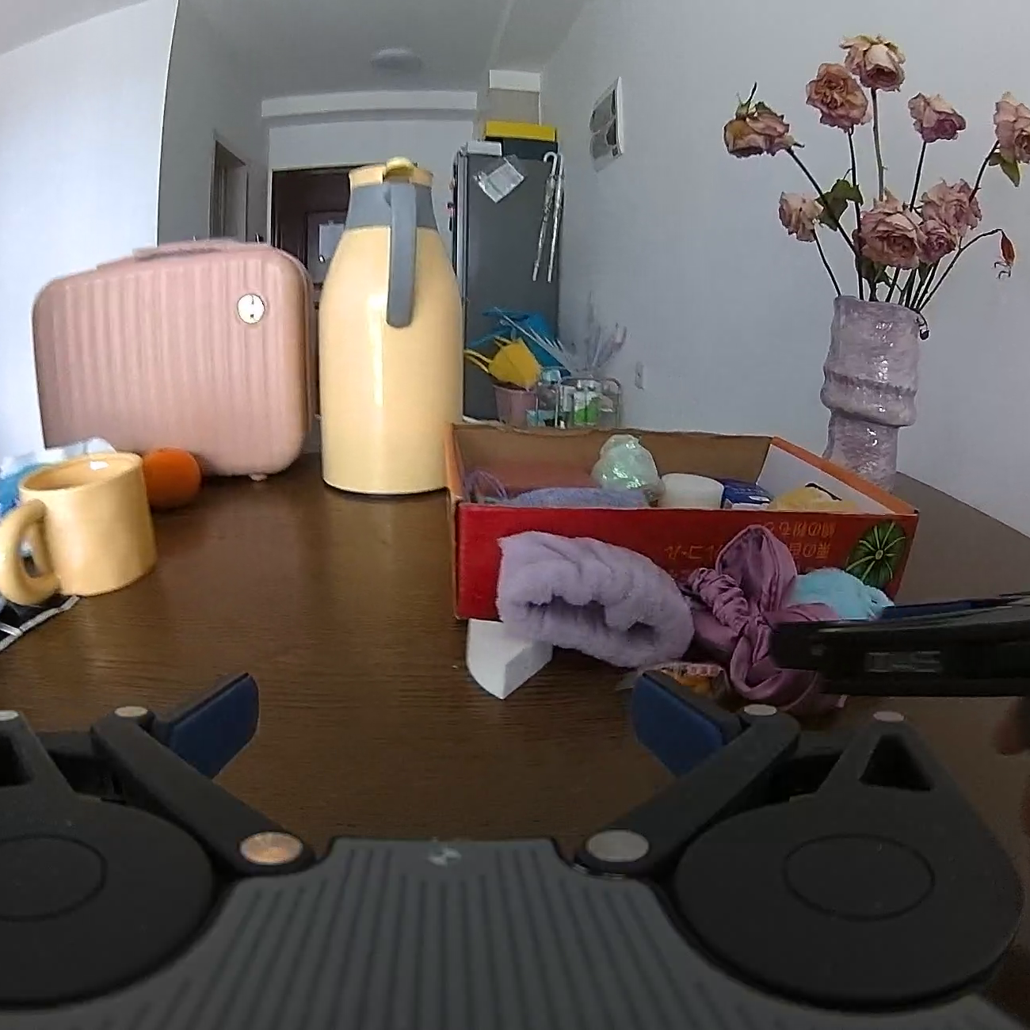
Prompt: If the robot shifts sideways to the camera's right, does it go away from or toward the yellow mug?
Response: away from

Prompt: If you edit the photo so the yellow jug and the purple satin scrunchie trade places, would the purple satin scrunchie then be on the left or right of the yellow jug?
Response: left

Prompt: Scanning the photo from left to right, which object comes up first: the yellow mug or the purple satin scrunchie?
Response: the yellow mug

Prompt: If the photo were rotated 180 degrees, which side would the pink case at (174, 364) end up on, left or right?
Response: right

